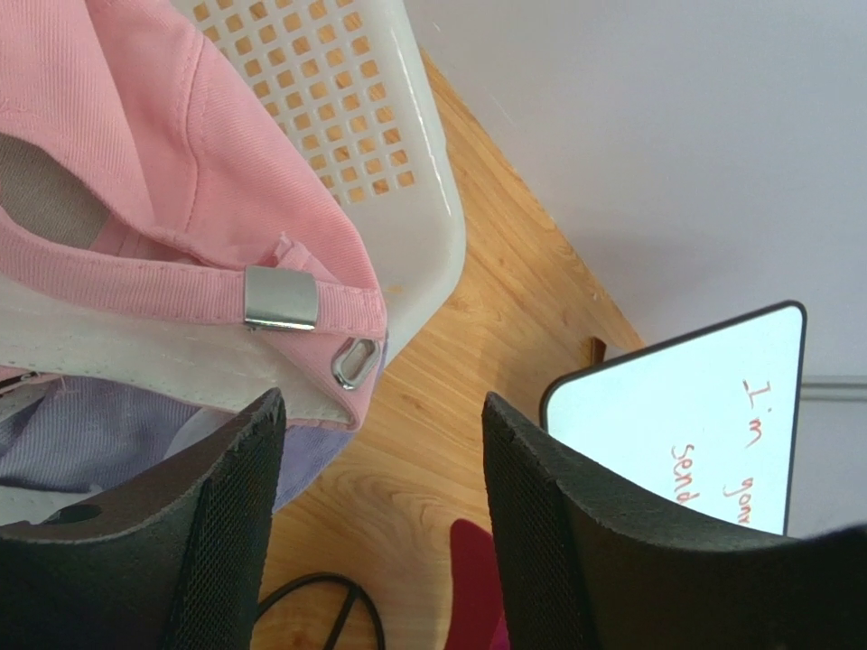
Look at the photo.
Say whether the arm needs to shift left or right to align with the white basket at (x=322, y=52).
Left.

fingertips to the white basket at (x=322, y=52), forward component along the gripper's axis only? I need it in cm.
~19.0 centimeters.

